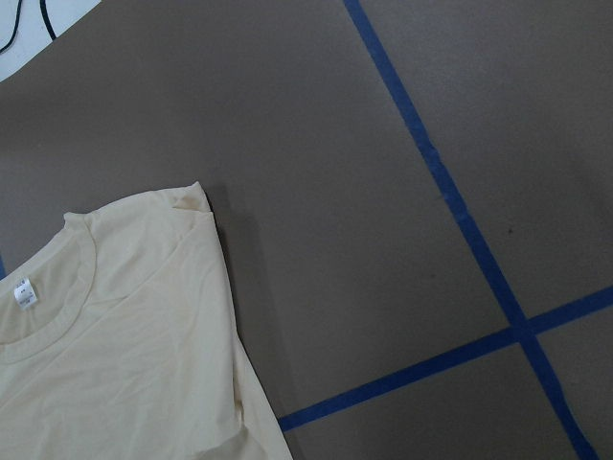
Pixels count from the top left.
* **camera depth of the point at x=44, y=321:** 15.8 in
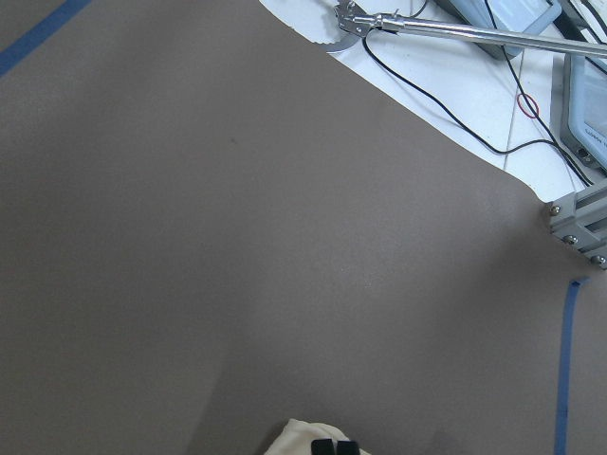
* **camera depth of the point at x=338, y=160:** 11.8 in
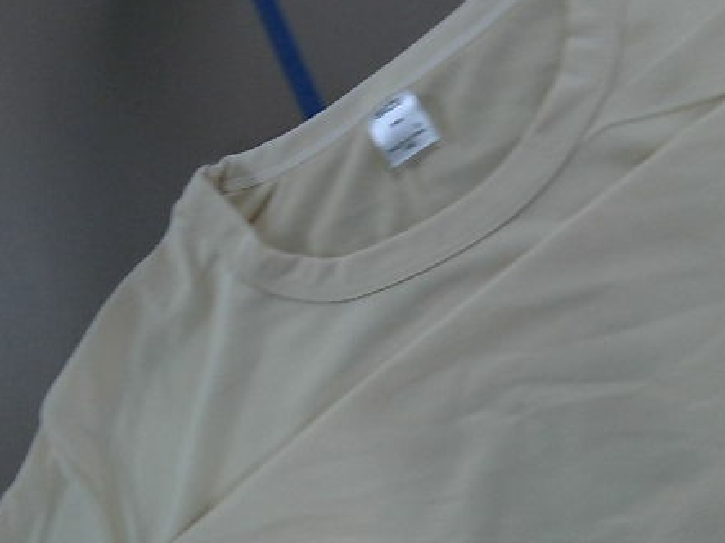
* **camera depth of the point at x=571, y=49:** 11.1 in
